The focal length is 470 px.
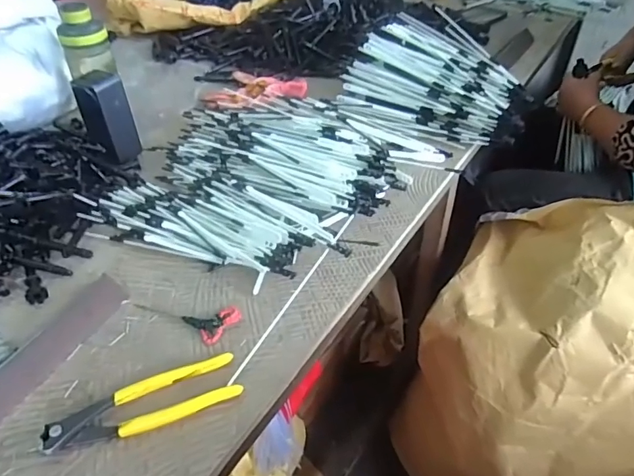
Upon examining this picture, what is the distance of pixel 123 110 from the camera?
26.69 inches

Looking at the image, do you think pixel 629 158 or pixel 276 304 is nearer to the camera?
pixel 276 304

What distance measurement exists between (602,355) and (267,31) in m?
0.888

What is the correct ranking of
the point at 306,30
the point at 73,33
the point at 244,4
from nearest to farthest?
the point at 73,33 → the point at 306,30 → the point at 244,4

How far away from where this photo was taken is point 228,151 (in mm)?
640

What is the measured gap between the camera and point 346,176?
58.9 centimetres

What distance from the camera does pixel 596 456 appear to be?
29.38 inches

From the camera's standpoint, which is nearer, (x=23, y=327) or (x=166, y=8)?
(x=23, y=327)

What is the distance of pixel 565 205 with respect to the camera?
796 millimetres

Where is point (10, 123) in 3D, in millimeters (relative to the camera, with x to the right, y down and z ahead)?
(-479, -180, 729)

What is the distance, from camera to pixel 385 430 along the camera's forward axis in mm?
1190

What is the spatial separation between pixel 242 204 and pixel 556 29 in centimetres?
105.5

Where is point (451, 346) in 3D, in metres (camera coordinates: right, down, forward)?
(0.228, 0.183, 0.796)

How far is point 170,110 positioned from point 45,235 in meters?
0.355

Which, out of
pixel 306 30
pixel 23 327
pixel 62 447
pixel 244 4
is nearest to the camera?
pixel 62 447

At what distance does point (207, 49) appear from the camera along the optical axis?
1038 mm

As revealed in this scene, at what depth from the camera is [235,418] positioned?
416 millimetres

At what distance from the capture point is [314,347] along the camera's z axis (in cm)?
47.2

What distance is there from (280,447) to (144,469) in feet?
1.699

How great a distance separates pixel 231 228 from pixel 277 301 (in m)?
0.105

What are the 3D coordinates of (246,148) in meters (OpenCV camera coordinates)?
(-0.097, -0.123, 0.636)

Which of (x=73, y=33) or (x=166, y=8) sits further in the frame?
(x=166, y=8)

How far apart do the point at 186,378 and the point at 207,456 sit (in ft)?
0.248
